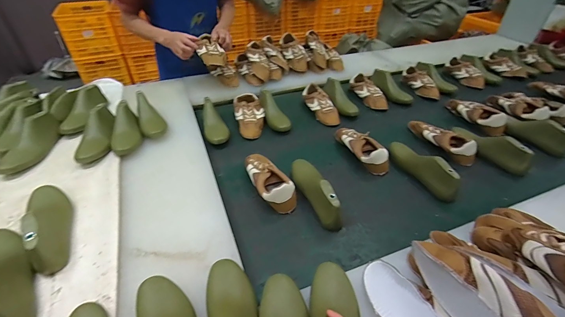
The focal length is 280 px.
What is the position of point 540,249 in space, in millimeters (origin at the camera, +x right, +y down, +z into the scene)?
(367, 129, 402)

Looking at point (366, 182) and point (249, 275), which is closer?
point (249, 275)

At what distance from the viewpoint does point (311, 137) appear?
99.3cm

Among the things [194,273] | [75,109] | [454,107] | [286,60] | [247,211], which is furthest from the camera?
[286,60]

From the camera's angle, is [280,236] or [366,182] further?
[366,182]

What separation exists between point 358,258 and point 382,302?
14.2cm

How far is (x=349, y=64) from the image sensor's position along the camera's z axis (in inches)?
61.48

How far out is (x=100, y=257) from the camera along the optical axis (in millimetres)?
577

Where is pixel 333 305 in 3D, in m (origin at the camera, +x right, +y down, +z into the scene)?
(0.085, 0.243, 0.468)

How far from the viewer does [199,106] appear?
3.617 ft

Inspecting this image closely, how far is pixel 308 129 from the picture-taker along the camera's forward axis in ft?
3.362

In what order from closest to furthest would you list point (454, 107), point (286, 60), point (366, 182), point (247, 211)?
point (247, 211)
point (366, 182)
point (454, 107)
point (286, 60)

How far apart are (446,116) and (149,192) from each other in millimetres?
1111

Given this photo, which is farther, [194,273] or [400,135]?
[400,135]

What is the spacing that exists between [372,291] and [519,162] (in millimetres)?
682

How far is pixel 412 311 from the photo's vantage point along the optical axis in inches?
17.97

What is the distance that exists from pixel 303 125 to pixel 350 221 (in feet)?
1.494

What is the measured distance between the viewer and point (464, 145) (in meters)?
0.868

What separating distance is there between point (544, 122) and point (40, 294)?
1465 millimetres

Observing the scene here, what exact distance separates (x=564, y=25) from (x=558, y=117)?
121.8cm

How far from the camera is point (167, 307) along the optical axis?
45.9cm

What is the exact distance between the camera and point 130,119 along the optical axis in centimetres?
91.0

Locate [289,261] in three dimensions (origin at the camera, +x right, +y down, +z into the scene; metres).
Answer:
(0.015, 0.223, 0.615)
